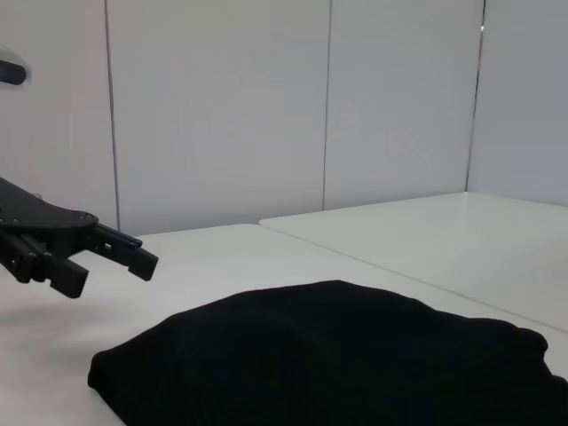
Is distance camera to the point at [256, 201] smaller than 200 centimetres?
yes
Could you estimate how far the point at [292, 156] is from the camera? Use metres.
About 0.982 metres from the camera.
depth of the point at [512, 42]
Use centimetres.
It's 110.6 centimetres away.
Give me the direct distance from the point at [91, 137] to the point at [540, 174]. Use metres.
Straight line: 0.857 metres.
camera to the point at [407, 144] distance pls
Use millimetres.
Roughly 1124 millimetres.
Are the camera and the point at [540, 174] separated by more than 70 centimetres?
yes
